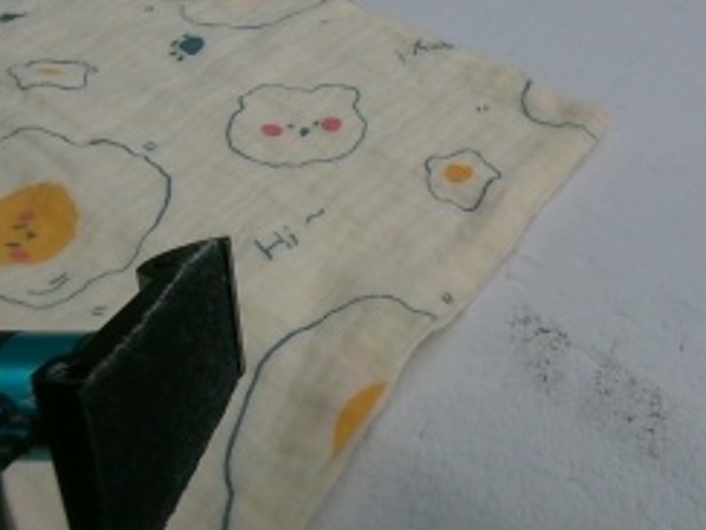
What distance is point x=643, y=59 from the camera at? 0.270m.
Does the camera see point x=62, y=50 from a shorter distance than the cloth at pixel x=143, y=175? No.
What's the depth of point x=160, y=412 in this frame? 0.079m.
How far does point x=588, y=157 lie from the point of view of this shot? 0.226m.
